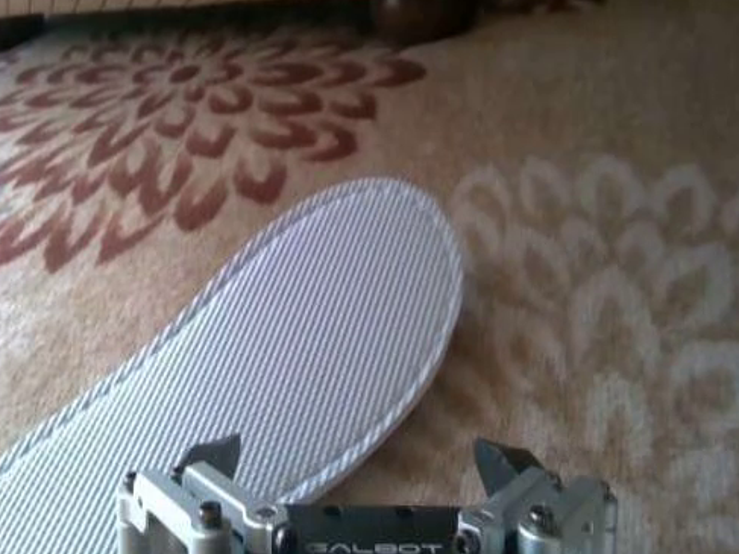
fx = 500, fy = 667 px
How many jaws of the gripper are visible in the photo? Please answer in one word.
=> Two
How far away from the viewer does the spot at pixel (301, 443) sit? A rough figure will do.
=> 24 centimeters.
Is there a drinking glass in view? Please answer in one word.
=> No
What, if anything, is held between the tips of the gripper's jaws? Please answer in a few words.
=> Nothing clearly visible
